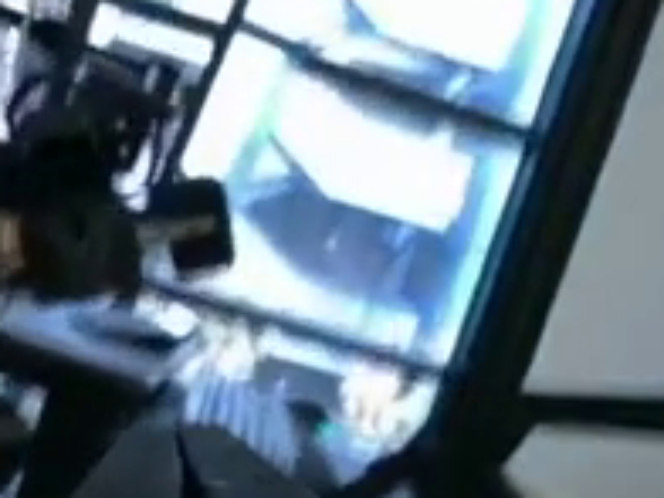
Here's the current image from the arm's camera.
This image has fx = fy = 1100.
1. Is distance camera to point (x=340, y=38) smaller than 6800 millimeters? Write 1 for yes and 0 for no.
1
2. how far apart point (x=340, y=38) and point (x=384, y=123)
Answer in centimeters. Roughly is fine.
The distance is about 26 centimeters.
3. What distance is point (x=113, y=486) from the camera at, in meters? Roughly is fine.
Looks like 0.09 meters.
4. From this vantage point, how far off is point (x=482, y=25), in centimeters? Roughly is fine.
Depth: 310 centimeters.
